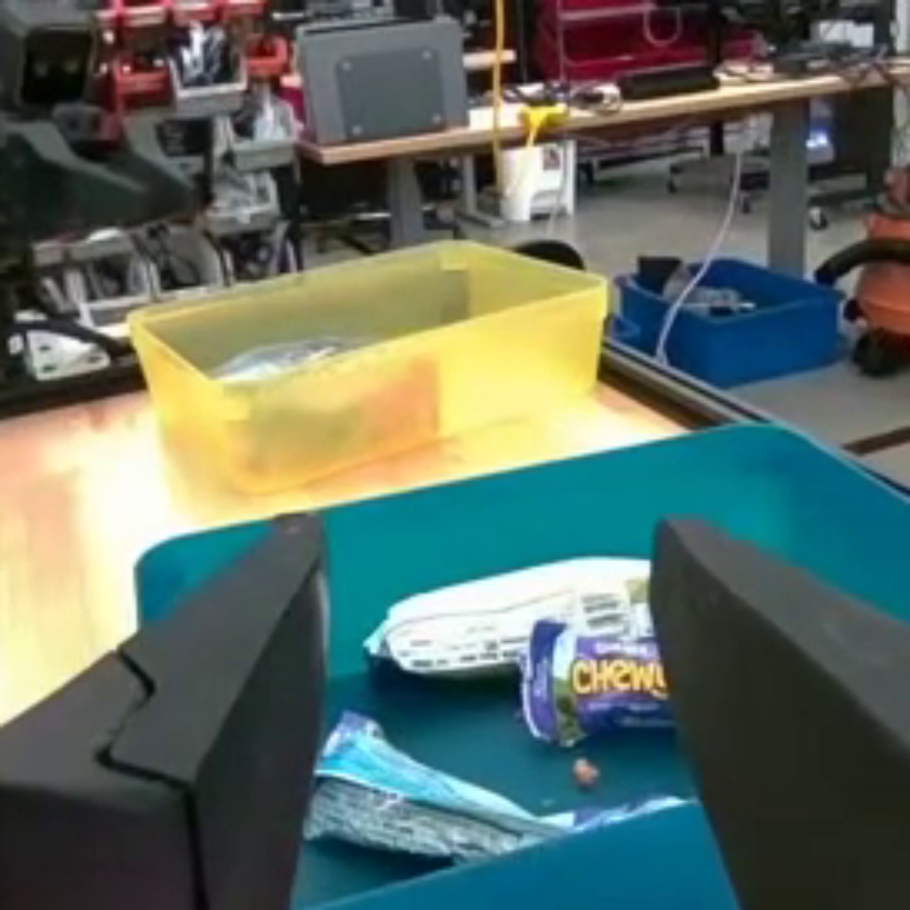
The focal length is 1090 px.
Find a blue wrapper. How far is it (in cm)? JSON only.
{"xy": [595, 678], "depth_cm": 36.5}
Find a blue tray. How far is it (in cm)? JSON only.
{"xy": [751, 478], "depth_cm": 43.4}
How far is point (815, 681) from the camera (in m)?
0.07
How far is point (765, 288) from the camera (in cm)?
299.6
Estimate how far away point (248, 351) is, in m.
0.75
